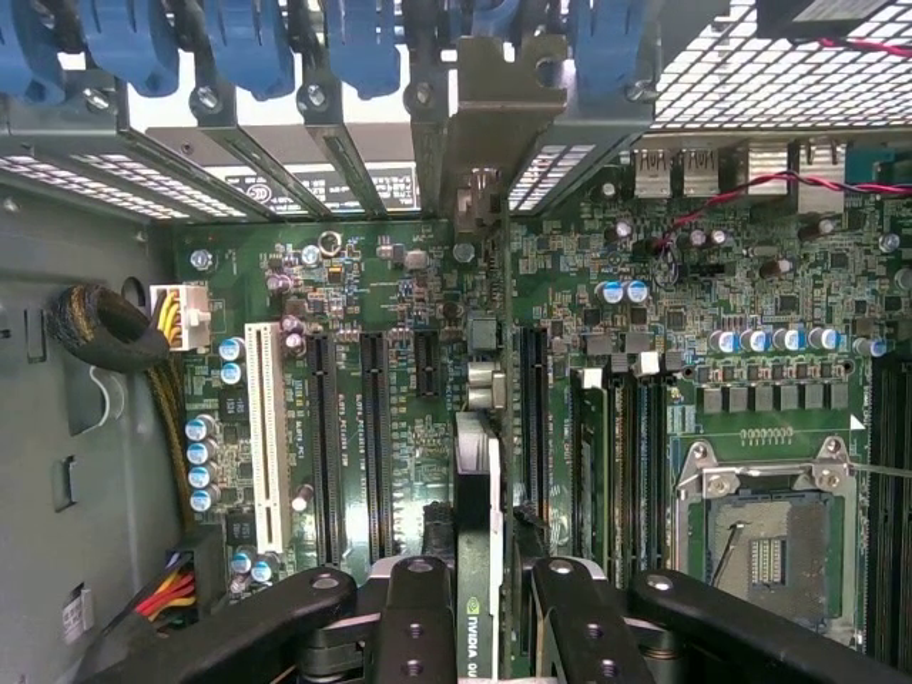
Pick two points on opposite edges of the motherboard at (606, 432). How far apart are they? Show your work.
Physical size ≈ 26.6 cm
Edge pixels: (209, 461), (871, 413)
Size in pixels = √((871 − 209)² + (461 − 413)²) = 664 px
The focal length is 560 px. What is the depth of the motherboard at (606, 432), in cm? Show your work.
Depth = focal length × physical size / size in pixels = 560 × 26.6 / 664 = 22.4 cm
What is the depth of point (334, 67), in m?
0.096
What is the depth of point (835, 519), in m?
0.229
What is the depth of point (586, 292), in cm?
21.9
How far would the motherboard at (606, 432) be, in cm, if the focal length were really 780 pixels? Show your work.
Depth = focal length × physical size / size in pixels = 780 × 26.6 / 664 = 31.2 cm
